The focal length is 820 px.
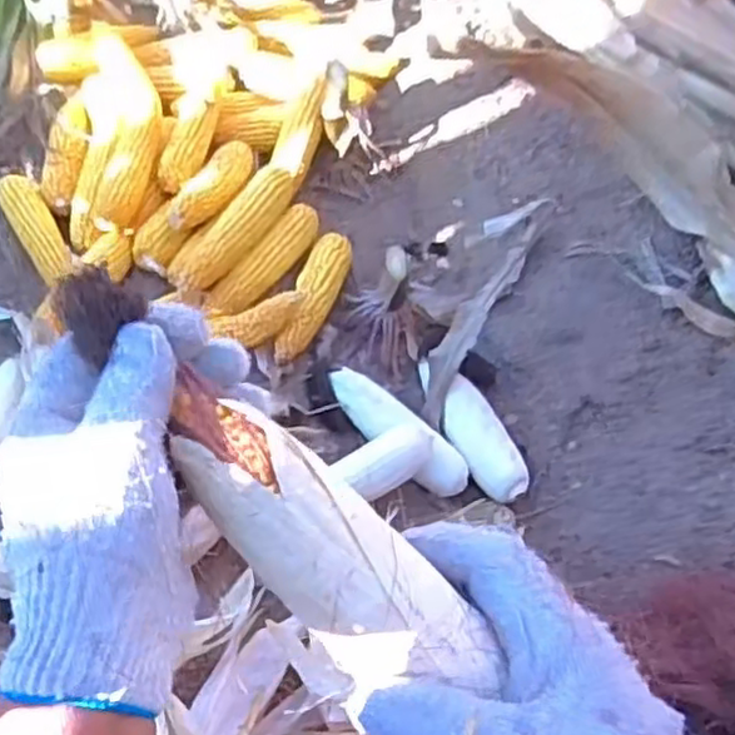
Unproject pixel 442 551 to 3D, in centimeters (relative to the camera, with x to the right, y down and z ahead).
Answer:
(3.0, 7.6, 32.9)

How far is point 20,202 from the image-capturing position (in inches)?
41.96

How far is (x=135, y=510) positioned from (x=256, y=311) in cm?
74.5

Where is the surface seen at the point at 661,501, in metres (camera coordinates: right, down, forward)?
(0.323, 0.158, 0.936)

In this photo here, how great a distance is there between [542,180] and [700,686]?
2.191ft

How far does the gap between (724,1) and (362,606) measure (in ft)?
3.642

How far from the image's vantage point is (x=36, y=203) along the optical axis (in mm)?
1070

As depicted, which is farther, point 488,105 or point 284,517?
point 488,105

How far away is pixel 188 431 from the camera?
31.4cm

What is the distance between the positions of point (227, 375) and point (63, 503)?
0.092 metres

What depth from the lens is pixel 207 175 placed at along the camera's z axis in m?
1.081

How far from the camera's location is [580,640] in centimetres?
29.3

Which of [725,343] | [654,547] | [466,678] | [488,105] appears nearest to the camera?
[466,678]

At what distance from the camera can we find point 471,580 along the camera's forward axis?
32.3 cm

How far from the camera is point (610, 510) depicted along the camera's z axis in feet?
3.083

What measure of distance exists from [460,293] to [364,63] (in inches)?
16.19

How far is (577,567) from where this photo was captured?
35.41 inches

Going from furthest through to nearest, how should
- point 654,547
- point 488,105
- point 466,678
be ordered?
point 488,105 > point 654,547 > point 466,678

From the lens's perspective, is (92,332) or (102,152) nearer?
(92,332)

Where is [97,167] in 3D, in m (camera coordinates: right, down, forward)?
(-0.343, -0.235, 1.088)

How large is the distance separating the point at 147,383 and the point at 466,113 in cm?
102.1

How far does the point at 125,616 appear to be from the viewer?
27.2 cm

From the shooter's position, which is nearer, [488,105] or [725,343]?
[725,343]
